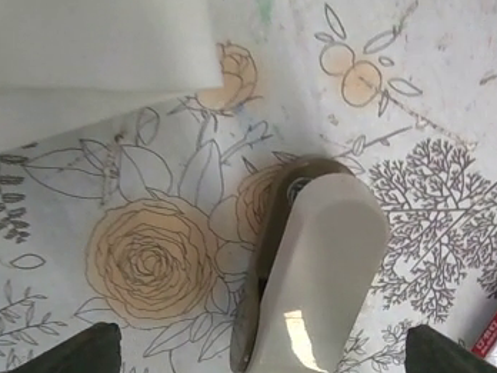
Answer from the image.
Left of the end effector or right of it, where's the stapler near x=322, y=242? Right.
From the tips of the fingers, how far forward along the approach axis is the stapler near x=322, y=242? Around 0.7cm.
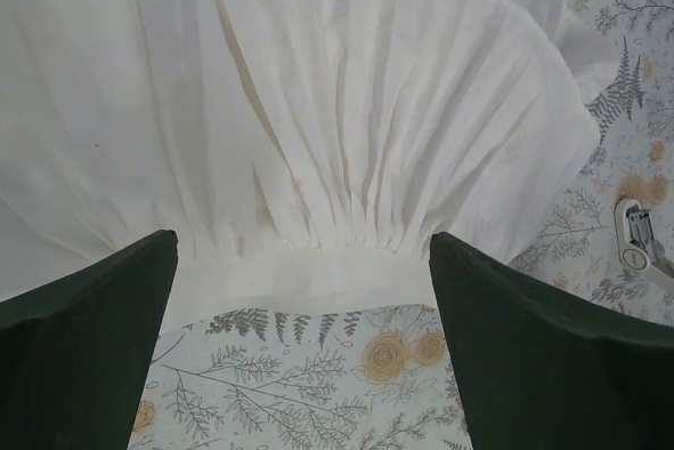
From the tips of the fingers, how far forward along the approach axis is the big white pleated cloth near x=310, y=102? Around 11.2cm.
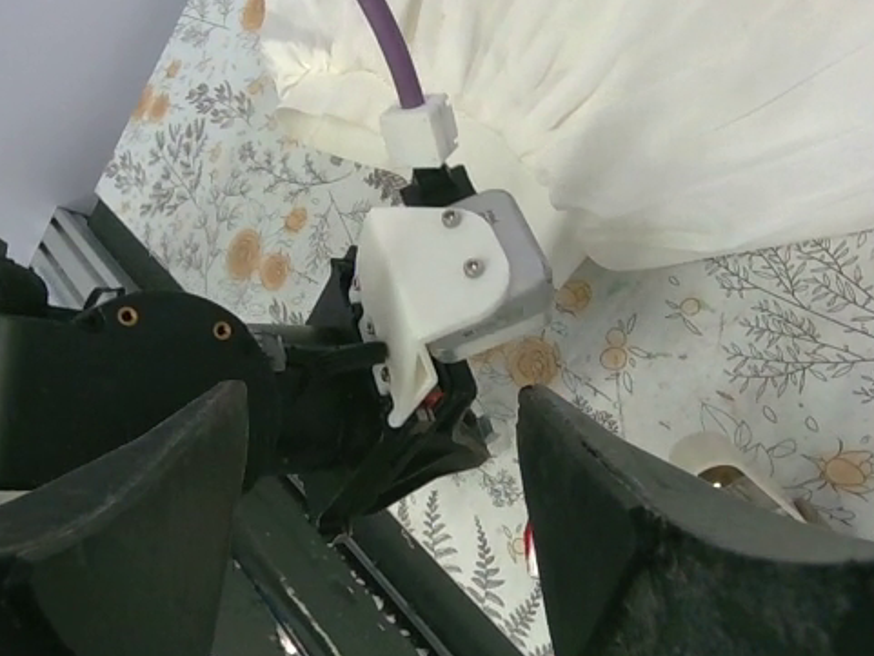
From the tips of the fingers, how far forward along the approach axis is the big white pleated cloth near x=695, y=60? Around 19.9cm.
